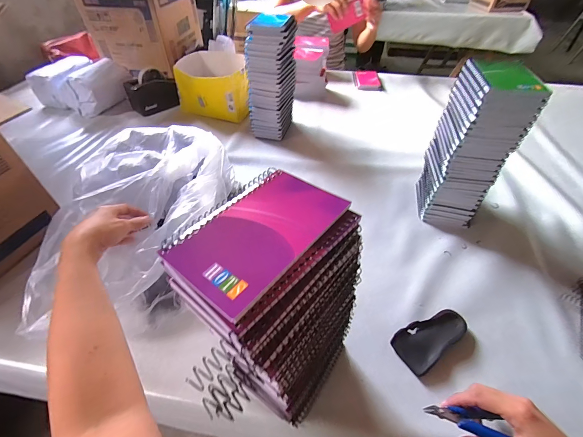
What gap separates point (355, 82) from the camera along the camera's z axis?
3.575ft

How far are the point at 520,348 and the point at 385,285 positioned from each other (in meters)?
0.212

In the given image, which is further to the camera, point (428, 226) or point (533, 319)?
point (428, 226)

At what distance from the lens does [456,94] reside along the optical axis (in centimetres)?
50.9

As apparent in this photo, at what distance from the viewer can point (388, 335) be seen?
436 mm

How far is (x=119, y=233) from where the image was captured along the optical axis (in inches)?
15.71

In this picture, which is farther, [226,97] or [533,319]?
[226,97]

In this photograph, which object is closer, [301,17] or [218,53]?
[218,53]

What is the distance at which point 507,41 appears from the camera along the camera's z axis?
1813 mm

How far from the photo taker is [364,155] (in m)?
0.762

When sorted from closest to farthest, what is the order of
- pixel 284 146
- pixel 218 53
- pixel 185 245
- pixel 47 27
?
1. pixel 185 245
2. pixel 284 146
3. pixel 218 53
4. pixel 47 27

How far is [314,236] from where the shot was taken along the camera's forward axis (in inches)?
8.29

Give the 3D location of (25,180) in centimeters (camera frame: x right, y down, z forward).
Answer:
(-46.9, -6.8, 50.5)

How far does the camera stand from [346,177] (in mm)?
691

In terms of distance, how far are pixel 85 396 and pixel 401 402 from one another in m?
0.359

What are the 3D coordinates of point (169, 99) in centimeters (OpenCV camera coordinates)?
(-39.1, -38.0, 91.6)

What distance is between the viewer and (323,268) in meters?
0.210

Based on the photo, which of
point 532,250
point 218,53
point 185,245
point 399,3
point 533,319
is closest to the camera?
point 185,245

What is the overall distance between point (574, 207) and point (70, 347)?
90.6 cm

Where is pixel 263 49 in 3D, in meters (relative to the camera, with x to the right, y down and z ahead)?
(-0.066, -0.399, 0.674)

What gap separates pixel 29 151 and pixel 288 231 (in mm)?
918

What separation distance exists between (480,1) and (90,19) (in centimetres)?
236.8

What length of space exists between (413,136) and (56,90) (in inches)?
41.25
